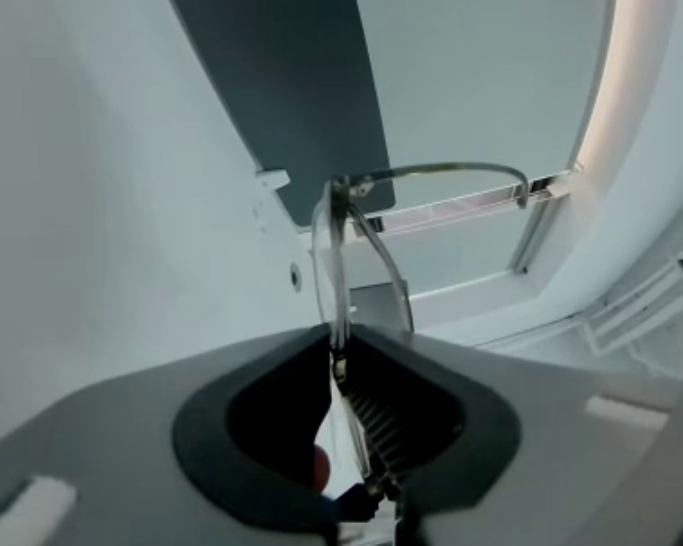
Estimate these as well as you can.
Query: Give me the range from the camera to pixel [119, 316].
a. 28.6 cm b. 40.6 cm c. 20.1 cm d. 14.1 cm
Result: c.
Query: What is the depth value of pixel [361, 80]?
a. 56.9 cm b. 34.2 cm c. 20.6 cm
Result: b.
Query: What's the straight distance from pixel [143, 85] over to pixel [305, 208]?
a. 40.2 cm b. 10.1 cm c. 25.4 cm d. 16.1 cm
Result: a.
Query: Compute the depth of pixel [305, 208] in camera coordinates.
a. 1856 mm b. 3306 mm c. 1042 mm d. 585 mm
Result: d.
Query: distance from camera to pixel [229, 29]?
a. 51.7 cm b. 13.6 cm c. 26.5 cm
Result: c.
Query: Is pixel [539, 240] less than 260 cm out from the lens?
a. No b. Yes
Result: b.
